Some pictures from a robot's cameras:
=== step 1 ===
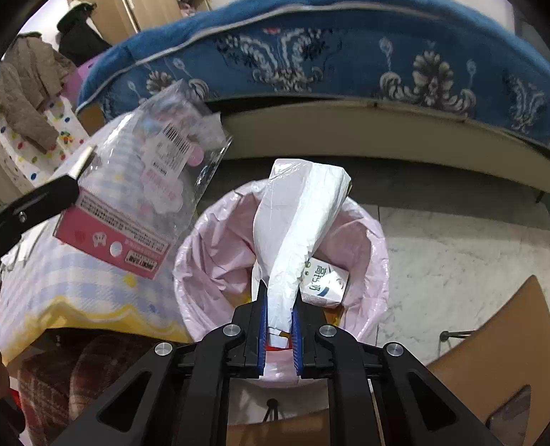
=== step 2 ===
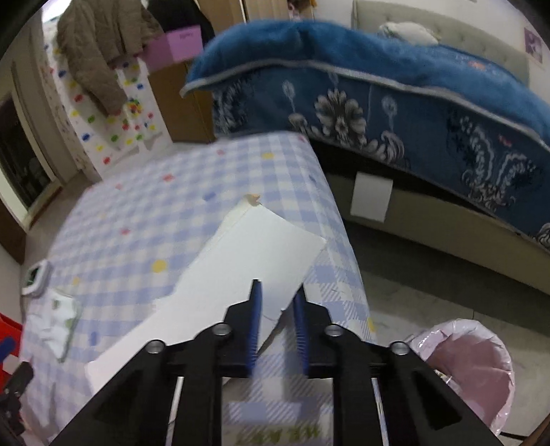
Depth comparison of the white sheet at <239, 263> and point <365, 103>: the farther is point <365, 103>.
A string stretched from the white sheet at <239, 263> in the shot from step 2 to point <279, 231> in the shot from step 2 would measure 42 mm.
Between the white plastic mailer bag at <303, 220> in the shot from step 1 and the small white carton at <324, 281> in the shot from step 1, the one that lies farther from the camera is the small white carton.
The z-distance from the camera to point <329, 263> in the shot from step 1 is 382 mm.
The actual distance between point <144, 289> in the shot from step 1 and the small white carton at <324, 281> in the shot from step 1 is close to 269 mm.
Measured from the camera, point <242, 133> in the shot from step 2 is 482 mm away.
